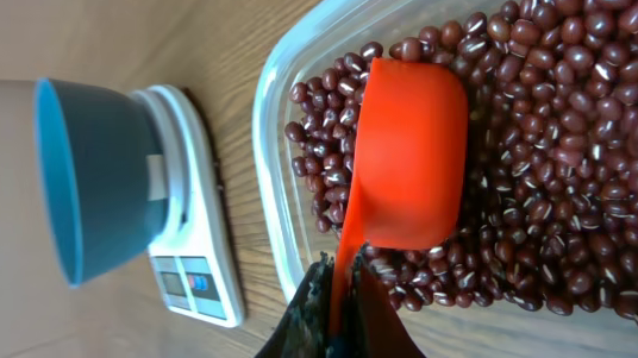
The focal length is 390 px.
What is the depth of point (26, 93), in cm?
89.5
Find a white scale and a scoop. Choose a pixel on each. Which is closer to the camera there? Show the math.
White scale: pixel (191, 252), depth ≈ 33.1 cm
Scoop: pixel (402, 213), depth ≈ 9.9 cm
Comparison: 9.9 < 33.1
Closer: scoop
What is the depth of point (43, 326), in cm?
88.3
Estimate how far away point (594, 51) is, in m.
0.101
